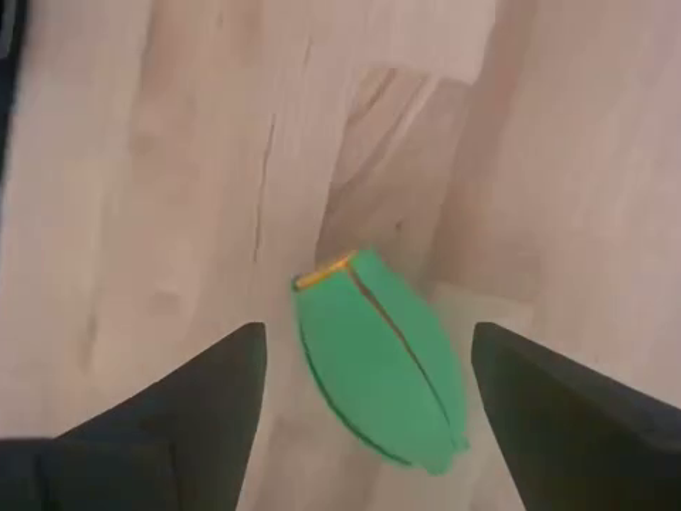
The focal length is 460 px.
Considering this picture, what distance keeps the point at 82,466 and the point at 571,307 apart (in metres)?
0.192

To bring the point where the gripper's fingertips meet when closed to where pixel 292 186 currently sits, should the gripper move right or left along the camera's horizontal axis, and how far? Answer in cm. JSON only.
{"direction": "left", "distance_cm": 2.9}

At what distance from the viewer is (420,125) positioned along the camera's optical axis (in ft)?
0.620

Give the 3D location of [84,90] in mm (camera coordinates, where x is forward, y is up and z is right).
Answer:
(201, 73, -114)

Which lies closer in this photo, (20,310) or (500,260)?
(500,260)

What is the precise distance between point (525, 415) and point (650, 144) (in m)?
0.149

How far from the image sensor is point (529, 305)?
19.2 centimetres

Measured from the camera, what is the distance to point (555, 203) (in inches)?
7.36

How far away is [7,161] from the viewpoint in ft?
0.686

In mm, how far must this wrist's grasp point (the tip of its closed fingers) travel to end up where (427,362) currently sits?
68

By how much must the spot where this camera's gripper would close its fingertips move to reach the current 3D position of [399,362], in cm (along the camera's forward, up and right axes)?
(5.4, -1.9, 1.2)

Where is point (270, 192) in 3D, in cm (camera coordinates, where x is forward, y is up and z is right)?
(19.8, 2.7, -3.0)

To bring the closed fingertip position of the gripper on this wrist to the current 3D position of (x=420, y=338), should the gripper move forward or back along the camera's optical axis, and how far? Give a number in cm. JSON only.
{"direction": "forward", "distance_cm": 6.3}

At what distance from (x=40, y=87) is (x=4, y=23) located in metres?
0.026

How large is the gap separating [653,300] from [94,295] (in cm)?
24.2

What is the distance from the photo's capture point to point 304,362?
205mm

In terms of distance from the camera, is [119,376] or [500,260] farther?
[119,376]

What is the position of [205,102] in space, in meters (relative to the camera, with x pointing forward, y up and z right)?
(0.197, 0.065, -0.058)

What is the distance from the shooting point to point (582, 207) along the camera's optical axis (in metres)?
0.186

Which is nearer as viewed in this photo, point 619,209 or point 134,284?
point 619,209

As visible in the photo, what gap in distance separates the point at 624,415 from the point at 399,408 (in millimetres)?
109

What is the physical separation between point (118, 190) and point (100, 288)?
0.152 feet

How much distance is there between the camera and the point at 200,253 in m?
0.204

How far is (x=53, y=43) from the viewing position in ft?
0.657

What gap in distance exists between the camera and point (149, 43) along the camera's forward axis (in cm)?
19.6
